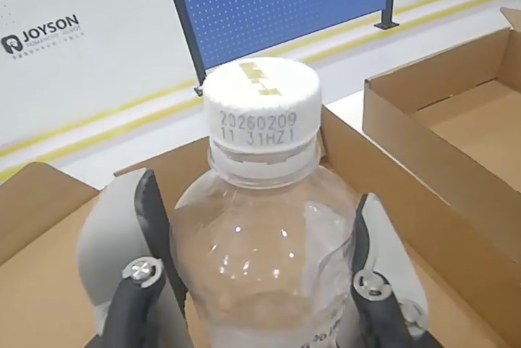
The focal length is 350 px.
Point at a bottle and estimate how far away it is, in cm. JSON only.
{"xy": [261, 233], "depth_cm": 10.3}
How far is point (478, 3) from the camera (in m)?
2.492
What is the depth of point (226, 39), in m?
2.192
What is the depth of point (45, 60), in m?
1.841
